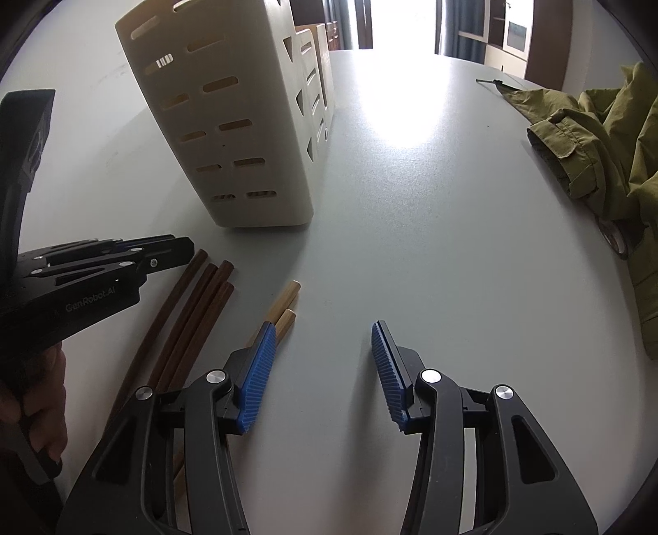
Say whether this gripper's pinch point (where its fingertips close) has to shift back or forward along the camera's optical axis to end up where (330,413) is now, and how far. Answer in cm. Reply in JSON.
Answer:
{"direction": "back", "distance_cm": 2.3}

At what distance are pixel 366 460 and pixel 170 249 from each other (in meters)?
0.15

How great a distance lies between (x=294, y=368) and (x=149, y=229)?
19.1 centimetres

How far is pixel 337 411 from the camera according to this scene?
107 mm

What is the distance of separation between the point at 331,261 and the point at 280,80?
0.339 ft

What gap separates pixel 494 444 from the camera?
0.161 ft

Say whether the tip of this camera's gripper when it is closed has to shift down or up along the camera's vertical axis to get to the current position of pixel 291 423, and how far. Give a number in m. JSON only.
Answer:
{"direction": "down", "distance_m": 0.037}

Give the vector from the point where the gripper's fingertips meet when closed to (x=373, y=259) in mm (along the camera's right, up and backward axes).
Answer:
(26, 43, -20)

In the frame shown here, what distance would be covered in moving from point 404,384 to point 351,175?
162mm

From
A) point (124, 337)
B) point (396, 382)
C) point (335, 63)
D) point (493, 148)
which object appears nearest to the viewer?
point (396, 382)

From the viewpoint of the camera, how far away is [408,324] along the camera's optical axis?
0.412ft

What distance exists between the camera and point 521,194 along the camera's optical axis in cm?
16.7

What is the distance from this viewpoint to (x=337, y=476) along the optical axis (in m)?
0.09

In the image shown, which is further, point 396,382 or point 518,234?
point 518,234

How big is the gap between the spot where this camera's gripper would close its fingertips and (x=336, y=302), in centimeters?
2.1

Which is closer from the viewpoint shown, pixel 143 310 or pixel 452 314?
pixel 452 314

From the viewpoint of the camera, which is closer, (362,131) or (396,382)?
(396,382)

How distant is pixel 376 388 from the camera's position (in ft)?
0.36

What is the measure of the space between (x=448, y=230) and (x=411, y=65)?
1.565 feet

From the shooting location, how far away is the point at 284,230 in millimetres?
169

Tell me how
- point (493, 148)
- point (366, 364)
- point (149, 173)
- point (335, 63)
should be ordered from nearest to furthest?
point (366, 364), point (493, 148), point (149, 173), point (335, 63)

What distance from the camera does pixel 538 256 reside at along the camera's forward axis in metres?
0.14

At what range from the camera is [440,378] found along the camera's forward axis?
0.245ft

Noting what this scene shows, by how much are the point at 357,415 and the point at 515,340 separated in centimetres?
9.6

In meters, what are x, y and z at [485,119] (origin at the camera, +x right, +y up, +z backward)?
(0.205, 0.196, -0.240)

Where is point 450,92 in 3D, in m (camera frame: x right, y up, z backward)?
(0.192, 0.278, -0.292)

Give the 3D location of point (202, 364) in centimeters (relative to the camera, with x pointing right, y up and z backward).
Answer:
(-7.2, -5.3, -12.5)
